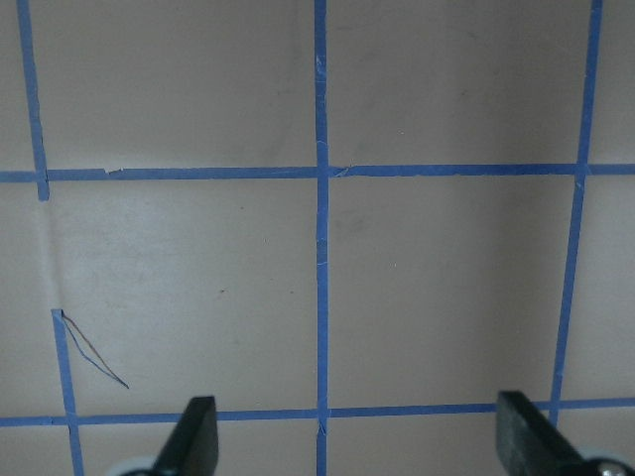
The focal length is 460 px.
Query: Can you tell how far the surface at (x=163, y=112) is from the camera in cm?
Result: Around 39.6 centimeters.
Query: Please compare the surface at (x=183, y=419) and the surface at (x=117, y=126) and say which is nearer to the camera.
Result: the surface at (x=183, y=419)
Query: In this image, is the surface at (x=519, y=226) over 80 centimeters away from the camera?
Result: no
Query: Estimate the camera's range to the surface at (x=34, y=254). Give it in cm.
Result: Roughly 41.5 centimeters.
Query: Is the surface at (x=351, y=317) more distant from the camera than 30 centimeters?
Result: yes
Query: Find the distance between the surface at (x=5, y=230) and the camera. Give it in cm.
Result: The camera is 41.0 centimeters from the surface at (x=5, y=230).
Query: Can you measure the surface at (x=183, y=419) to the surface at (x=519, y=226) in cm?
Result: Around 38.2 centimeters, point to point.
